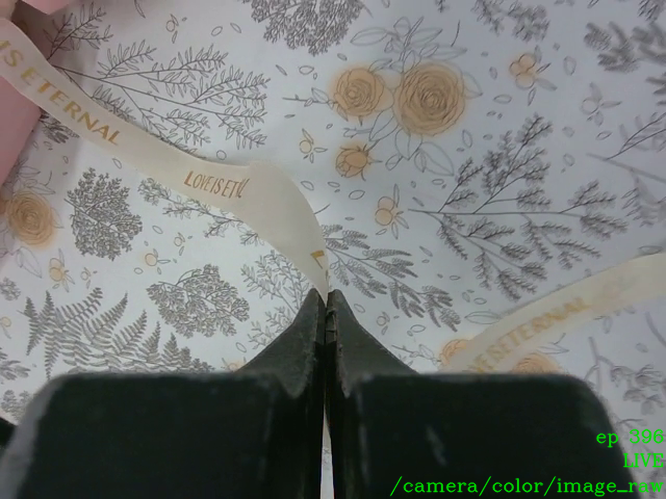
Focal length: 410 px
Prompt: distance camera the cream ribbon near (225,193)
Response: It's roughly 10.3 inches from the lens.

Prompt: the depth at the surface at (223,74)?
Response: I'd estimate 9.7 inches.

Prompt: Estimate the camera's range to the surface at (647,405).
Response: Roughly 9.7 inches.

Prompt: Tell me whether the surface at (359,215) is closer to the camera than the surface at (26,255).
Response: yes

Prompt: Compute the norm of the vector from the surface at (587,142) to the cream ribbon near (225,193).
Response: The distance is about 8.4 inches.

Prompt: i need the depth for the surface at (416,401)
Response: It's roughly 1.3 inches from the lens.

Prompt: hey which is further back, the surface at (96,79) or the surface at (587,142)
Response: The surface at (96,79) is farther.

